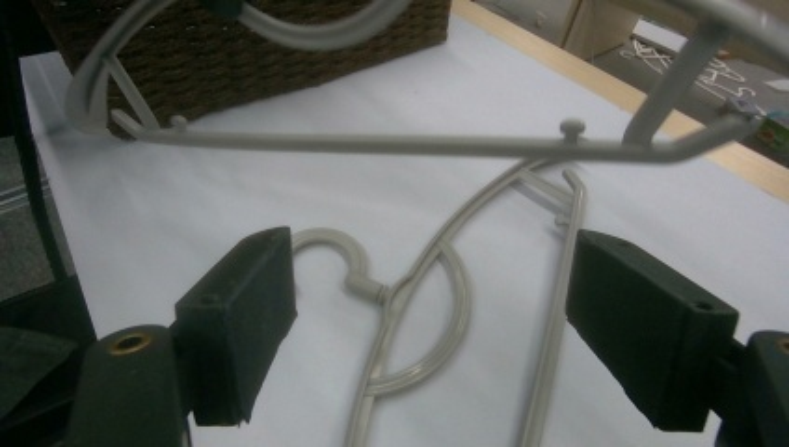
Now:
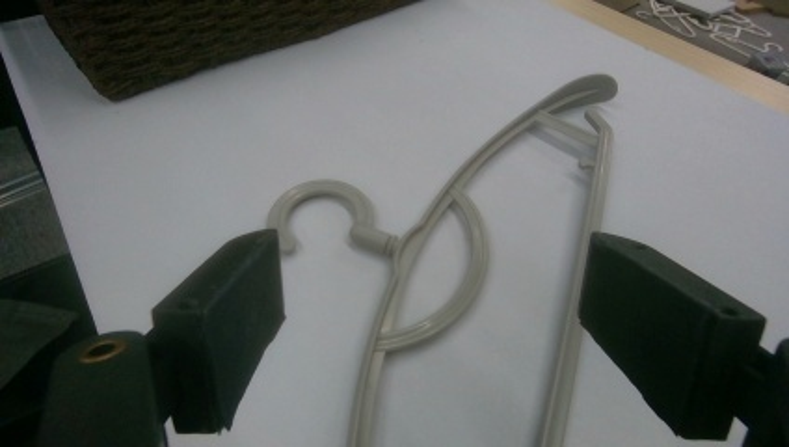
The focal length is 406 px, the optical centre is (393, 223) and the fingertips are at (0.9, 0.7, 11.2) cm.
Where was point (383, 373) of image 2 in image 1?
[372, 417]
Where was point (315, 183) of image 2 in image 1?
[313, 231]
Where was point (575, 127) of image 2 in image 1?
[554, 185]
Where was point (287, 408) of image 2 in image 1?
out of view
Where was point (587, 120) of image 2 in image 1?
[564, 178]
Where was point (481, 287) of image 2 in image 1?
[463, 337]
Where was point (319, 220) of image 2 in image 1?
[316, 267]
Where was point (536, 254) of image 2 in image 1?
[515, 304]
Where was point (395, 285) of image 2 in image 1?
[385, 332]
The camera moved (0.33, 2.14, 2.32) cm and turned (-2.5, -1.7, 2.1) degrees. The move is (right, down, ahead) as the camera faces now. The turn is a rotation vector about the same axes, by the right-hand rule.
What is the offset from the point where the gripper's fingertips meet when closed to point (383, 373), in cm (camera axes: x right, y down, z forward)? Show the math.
Match in image 1: (372, 417)
Lens distortion: small
Corrected for the turn = (372, 417) rotated by (2.5, 1.7, -2.1) degrees = (391, 396)
Shift in y = 396 - 373 = 23 px
Pixels from centre = 396 - 223 = 173 px
Depth = (focal length * move down - pixels from centre * move ahead) / shift = (406 * 2.14 - 173 * 2.32) / 23 = (868.84 - 401.36) / 23 = 467.48 / 23 = 20.3 cm
Right of the camera = (x - centre x) * depth / focal length = (383 - 393) * 20.3 / 406 = -0.5 cm
Down from the camera = (y - centre y) * depth / focal length = (373 - 223) * 20.3 / 406 = 7.5 cm
From the fingertips = (right, down, depth) - fingertips = (-0.5, 7.5, 20.3) - (0.9, 0.7, 11.2) = (-1.4, 6.8, 9.1) cm
If I closed now, would that point be between the fingertips? no
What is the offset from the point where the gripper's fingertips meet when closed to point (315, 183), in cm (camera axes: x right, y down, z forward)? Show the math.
Match in image 1: (313, 231)
Lens distortion: small
Corrected for the turn = (313, 231) rotated by (2.5, 1.7, -2.1) degrees = (325, 216)
Shift in y = 216 - 183 = 33 px
Pixels from centre = 216 - 223 = -7 px
Depth = (focal length * move down - pixels from centre * move ahead) / shift = (406 * 2.14 - (-7) * 2.32) / 33 = (868.84 - (-16.24)) / 33 = 885.08 / 33 = 26.8 cm
Right of the camera = (x - centre x) * depth / focal length = (315 - 393) * 26.8 / 406 = -5.1 cm
Down from the camera = (y - centre y) * depth / focal length = (183 - 223) * 26.8 / 406 = -2.6 cm
From the fingertips = (right, down, depth) - fingertips = (-5.1, -2.6, 26.8) - (0.9, 0.7, 11.2) = (-6.0, -3.3, 15.6) cm
If I closed now, would that point be between the fingertips? no
